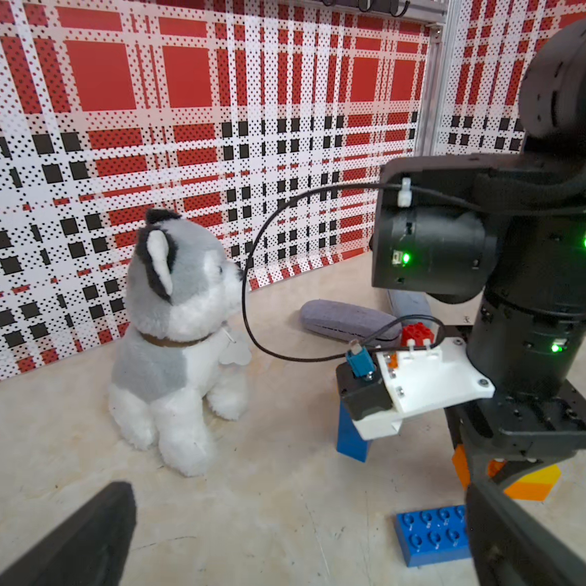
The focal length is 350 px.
Suppose a light puff of air blows the stuffed dog slightly toward the camera's left. Do the stuffed dog and the blue brick at [432, 538] end up closer together or further apart? Answer: Further apart
To crop the stuffed dog out of the photo while keeping the blue brick at [432, 538], which edge should you trim from: bottom or top? Answer: Top
If the stuffed dog were exchanged with the blue brick at [432, 538], would the stuffed dog have to travel leftward in the camera's view? Answer: No
With scissors working down from the picture's top, which of the blue brick at [432, 538] or the stuffed dog do they reach first? Answer: The stuffed dog
